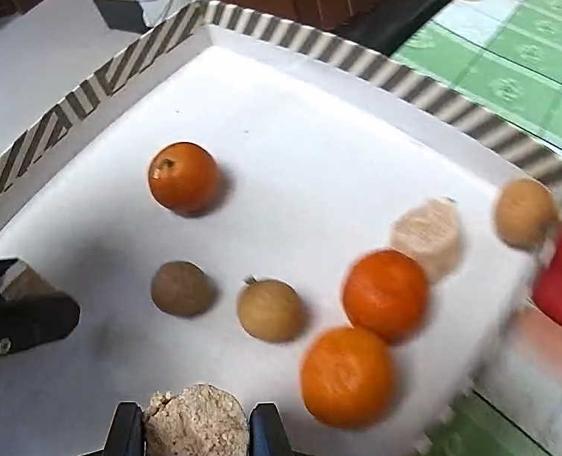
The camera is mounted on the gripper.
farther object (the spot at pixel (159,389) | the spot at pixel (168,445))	The spot at pixel (159,389).
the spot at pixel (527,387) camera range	15.2 cm.
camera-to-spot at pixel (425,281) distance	15.9 cm.
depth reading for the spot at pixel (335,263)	18.8 cm.
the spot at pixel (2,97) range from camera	201.0 cm.
